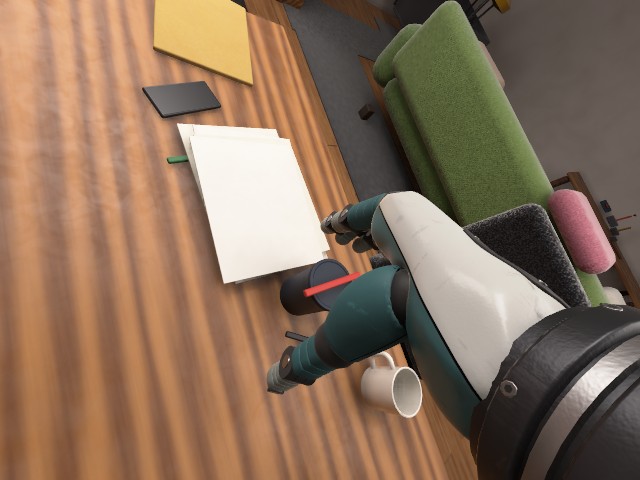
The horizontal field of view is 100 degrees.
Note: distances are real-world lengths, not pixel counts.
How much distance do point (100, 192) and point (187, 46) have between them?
0.407m

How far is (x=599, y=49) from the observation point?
3.062m

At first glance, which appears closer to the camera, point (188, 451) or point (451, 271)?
point (451, 271)

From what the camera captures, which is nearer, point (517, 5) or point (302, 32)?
point (302, 32)

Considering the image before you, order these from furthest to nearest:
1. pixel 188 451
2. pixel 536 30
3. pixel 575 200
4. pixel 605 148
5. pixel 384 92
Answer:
pixel 536 30 > pixel 605 148 > pixel 384 92 > pixel 575 200 > pixel 188 451

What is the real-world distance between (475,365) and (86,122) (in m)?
0.631

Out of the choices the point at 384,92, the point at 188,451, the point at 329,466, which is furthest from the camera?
the point at 384,92

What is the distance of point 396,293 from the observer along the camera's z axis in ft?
0.311

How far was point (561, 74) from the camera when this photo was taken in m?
3.331

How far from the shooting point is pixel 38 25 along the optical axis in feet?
1.522

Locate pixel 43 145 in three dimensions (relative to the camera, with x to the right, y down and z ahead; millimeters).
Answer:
(-428, -146, 414)

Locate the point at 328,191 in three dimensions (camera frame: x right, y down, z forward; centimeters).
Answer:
(2.3, -13.3, 73.2)

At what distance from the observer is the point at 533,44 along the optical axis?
137.24 inches

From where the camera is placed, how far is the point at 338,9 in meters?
2.767

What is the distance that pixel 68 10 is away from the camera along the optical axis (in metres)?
0.500

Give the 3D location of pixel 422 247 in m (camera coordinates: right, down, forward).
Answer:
(0.036, 0.003, 0.095)

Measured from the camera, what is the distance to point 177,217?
490 millimetres

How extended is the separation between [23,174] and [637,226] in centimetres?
485.0

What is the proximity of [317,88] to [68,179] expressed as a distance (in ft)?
6.733

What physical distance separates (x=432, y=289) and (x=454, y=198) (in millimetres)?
1841

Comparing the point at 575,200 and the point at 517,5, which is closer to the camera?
the point at 575,200

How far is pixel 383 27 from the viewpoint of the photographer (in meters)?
3.247

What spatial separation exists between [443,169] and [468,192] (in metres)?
0.220
